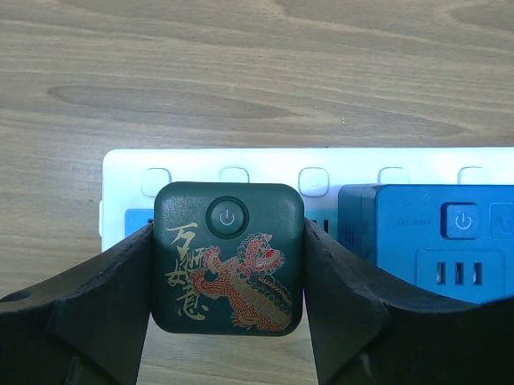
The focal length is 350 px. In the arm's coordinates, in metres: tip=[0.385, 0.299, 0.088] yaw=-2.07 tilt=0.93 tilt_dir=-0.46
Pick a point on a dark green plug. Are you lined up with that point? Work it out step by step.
Dark green plug: at (227, 257)
Going straight down, the gripper lands at: (229, 231)
Error right in the picture ~ 0.002 m
Error up in the picture ~ -0.008 m
Picture right, in the arm's axes = (cos(yaw), sin(yaw)) = (cos(-2.07), sin(-2.07)) = (-0.479, -0.878)
Picture up, in the arm's axes = (-sin(yaw), cos(yaw)) = (0.878, -0.479)
Move = error right * picture right + error up * picture up = 0.002 * (-0.479, -0.878) + (-0.008) * (0.878, -0.479) = (-0.008, 0.002) m
Goal = tip + move = (0.385, 0.299) + (-0.008, 0.002) = (0.377, 0.301) m
Distance to move = sqrt((-0.008)**2 + 0.002**2) = 0.008 m
Lined up (within 0.02 m)? 0.008 < 0.02, so yes
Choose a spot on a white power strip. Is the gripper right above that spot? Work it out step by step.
White power strip: at (223, 168)
Going straight down, the gripper lands at: (229, 231)
Error right in the picture ~ -0.006 m
Error up in the picture ~ 0.031 m
Picture right, in the arm's axes = (cos(yaw), sin(yaw)) = (cos(-2.07), sin(-2.07)) = (-0.479, -0.878)
Picture up, in the arm's axes = (-sin(yaw), cos(yaw)) = (0.878, -0.479)
Move = error right * picture right + error up * picture up = -0.006 * (-0.479, -0.878) + 0.031 * (0.878, -0.479) = (0.030, -0.010) m
Goal = tip + move = (0.385, 0.299) + (0.030, -0.010) = (0.415, 0.289) m
Distance to move = sqrt(0.030**2 + (-0.010)**2) = 0.032 m
Lined up (within 0.02 m)? 0.032 >= 0.02, so no
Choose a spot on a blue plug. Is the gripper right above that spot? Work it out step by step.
Blue plug: at (436, 240)
Going straight down, the gripper lands at: (229, 231)
Error right in the picture ~ 0.076 m
Error up in the picture ~ -0.003 m
Picture right, in the arm's axes = (cos(yaw), sin(yaw)) = (cos(-2.07), sin(-2.07)) = (-0.479, -0.878)
Picture up, in the arm's axes = (-sin(yaw), cos(yaw)) = (0.878, -0.479)
Move = error right * picture right + error up * picture up = 0.076 * (-0.479, -0.878) + (-0.003) * (0.878, -0.479) = (-0.039, -0.065) m
Goal = tip + move = (0.385, 0.299) + (-0.039, -0.065) = (0.346, 0.234) m
Distance to move = sqrt((-0.039)**2 + (-0.065)**2) = 0.076 m
Lined up (within 0.02 m)? 0.076 >= 0.02, so no
